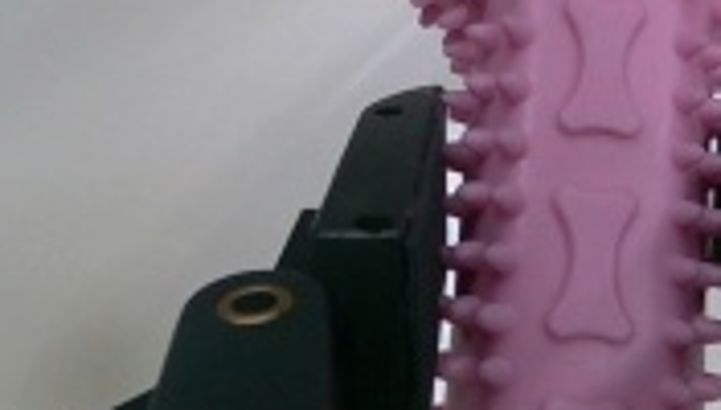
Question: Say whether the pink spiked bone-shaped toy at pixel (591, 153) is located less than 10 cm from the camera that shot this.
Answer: Yep

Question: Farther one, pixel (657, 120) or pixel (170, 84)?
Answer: pixel (170, 84)

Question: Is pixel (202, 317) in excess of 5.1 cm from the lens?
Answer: Yep

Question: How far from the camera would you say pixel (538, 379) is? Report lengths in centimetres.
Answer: 7.7

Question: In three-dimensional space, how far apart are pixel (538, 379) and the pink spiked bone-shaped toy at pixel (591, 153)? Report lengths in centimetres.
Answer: 2.0

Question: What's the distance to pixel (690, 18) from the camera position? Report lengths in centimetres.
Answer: 7.9

